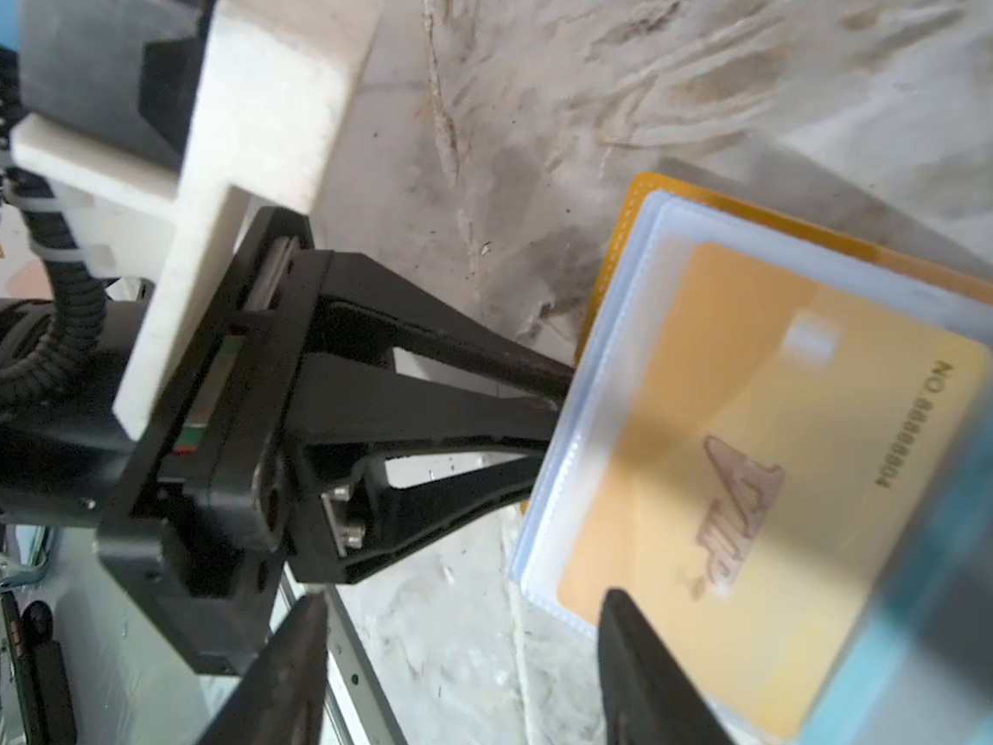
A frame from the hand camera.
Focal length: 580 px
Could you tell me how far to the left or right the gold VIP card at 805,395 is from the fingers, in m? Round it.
Best guess: 0.07 m to the right.
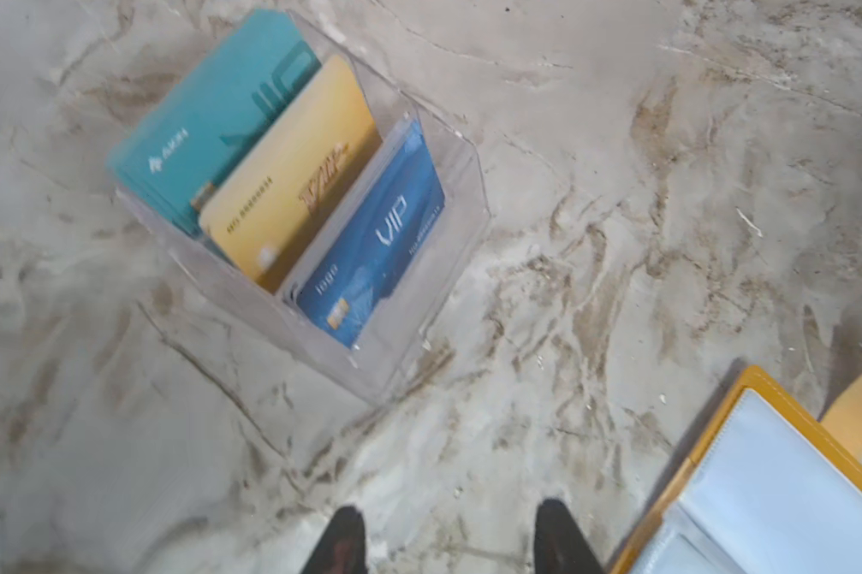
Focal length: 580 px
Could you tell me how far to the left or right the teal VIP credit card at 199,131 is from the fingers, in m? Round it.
Best guess: 0.09 m to the left.
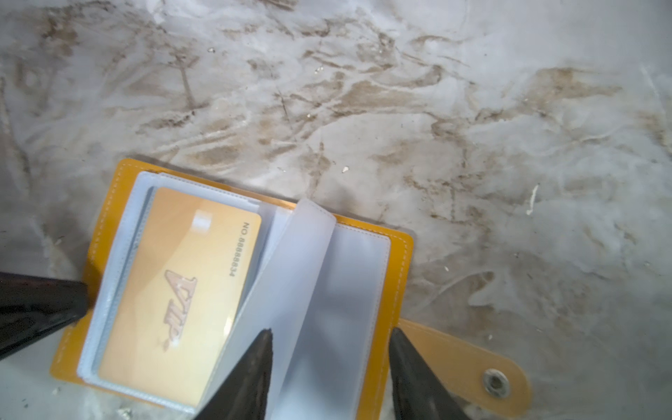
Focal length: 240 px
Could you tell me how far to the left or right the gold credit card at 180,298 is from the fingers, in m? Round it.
Best guess: 0.07 m to the left.
